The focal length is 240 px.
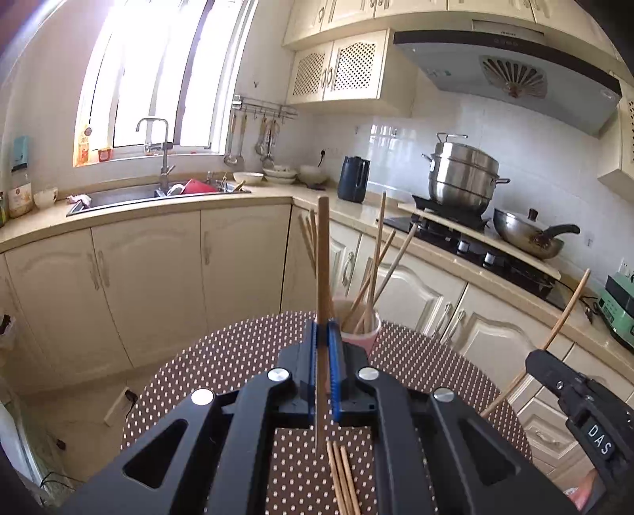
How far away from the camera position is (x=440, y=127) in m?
1.041

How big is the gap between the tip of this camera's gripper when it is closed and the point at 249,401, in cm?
7.0

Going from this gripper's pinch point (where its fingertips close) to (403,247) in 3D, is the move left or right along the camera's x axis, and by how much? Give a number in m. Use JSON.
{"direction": "right", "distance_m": 0.116}

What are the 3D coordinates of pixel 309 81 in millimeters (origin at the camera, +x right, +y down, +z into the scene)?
(-62, -1145, 1205)

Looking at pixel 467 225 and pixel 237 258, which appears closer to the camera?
pixel 467 225

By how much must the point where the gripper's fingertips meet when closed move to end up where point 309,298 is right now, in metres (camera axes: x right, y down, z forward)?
(-0.047, 0.128, 1.036)

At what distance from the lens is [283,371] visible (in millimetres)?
79

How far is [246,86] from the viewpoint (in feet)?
3.851

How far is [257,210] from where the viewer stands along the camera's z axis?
3.271 feet

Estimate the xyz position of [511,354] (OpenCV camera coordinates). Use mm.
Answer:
(574, 268, 523)

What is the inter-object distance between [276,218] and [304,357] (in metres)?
1.040

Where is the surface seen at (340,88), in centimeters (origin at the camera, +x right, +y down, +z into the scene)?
(11.3, -96.7, 107.5)

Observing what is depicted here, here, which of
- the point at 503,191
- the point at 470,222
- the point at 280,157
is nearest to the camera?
the point at 470,222

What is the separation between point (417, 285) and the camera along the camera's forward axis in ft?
2.443

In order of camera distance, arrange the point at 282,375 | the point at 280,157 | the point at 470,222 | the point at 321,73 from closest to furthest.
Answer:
1. the point at 282,375
2. the point at 470,222
3. the point at 321,73
4. the point at 280,157

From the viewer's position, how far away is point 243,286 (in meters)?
1.111

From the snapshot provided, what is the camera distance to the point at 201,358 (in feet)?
1.036

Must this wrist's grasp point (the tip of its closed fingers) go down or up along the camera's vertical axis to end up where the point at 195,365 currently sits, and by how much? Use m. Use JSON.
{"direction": "down", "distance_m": 0.112}

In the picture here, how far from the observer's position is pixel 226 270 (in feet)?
3.304

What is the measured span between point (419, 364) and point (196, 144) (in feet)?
5.162

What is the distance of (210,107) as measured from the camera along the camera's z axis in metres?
1.175

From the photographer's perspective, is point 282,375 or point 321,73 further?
point 321,73

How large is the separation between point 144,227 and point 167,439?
867 millimetres

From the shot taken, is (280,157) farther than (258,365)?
Yes

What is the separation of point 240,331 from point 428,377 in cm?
32.9

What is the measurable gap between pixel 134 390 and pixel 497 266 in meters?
1.623

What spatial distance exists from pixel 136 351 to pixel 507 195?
6.093ft
